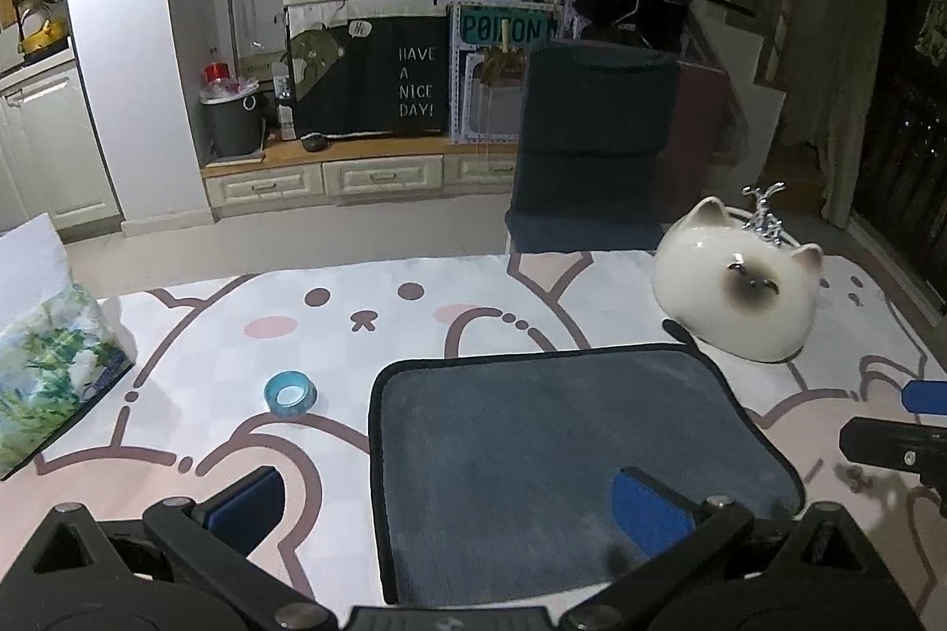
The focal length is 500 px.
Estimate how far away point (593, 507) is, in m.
0.30
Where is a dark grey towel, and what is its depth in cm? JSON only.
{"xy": [557, 443], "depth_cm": 34.6}
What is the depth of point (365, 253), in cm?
177.5
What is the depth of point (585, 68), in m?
0.91
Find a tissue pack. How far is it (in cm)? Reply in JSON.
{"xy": [23, 363], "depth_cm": 30.2}
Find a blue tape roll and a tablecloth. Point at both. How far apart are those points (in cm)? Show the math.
Blue tape roll: pixel (290, 393), depth ≈ 37.2 cm
Tablecloth: pixel (383, 323), depth ≈ 43.8 cm
Difference across the image ≈ 8.7 cm
Depth difference = 43.8 - 37.2 = 6.6 cm
Distance = √(difference across the image² + depth difference²) = √(8.7² + 6.6²) = 10.9 cm
